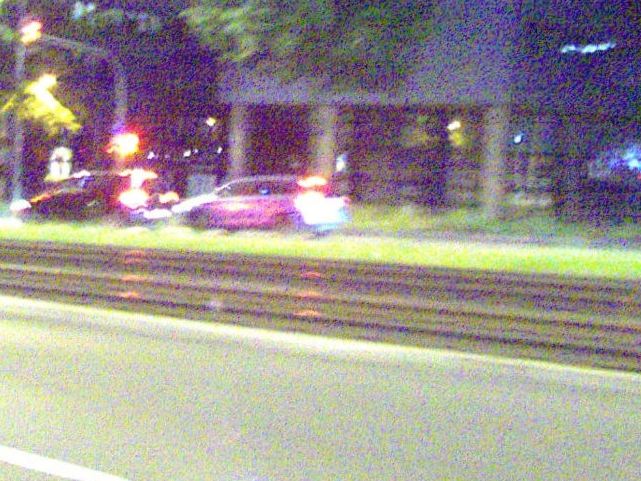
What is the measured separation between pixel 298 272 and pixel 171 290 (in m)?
2.10

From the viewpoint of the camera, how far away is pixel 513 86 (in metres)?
40.8

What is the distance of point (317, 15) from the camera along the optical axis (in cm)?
2844

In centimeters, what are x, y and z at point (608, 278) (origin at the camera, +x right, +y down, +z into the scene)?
(340, 41, 1350)

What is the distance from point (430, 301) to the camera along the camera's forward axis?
37.2 ft

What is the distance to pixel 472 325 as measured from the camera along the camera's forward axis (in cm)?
966

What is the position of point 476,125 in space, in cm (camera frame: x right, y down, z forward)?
(689, -519, 4826)

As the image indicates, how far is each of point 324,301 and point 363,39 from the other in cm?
1965

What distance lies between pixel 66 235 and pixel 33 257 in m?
3.43

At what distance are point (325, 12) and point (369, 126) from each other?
2232 centimetres

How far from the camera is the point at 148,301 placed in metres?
9.61

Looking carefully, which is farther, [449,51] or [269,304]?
[449,51]

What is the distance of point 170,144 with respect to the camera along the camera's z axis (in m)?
69.0

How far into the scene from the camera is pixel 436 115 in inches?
1930

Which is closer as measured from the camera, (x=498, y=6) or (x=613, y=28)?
(x=498, y=6)

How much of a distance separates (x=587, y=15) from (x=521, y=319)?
4003 centimetres

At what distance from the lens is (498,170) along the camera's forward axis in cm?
4156

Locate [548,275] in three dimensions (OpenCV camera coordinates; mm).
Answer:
(2784, 394, 13809)

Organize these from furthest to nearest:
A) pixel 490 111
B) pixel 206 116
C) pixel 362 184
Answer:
pixel 206 116
pixel 362 184
pixel 490 111

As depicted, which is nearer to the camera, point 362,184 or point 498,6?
point 498,6

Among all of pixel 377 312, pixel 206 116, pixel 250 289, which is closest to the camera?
pixel 377 312

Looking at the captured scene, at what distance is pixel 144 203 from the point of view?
22599mm

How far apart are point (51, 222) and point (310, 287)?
10252 millimetres
